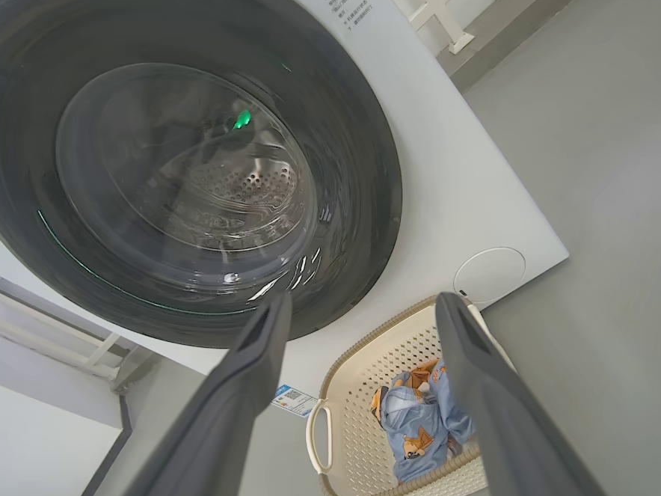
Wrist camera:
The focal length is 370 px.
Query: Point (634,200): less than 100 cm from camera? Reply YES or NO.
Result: YES
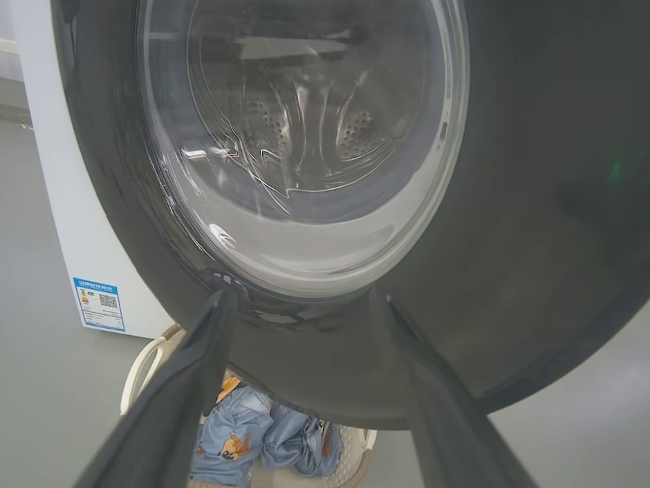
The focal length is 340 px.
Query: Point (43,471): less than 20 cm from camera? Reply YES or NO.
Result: NO
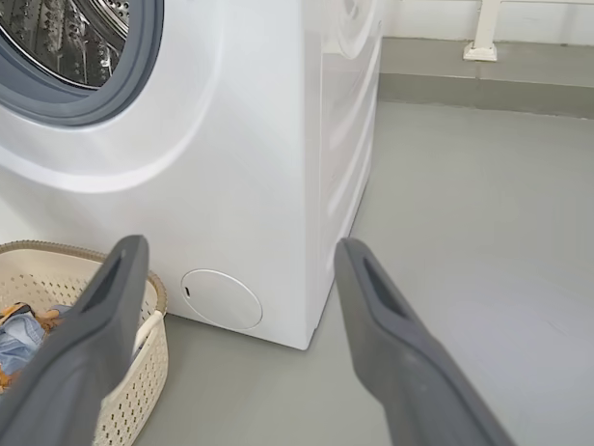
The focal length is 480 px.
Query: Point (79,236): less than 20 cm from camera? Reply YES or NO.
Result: NO
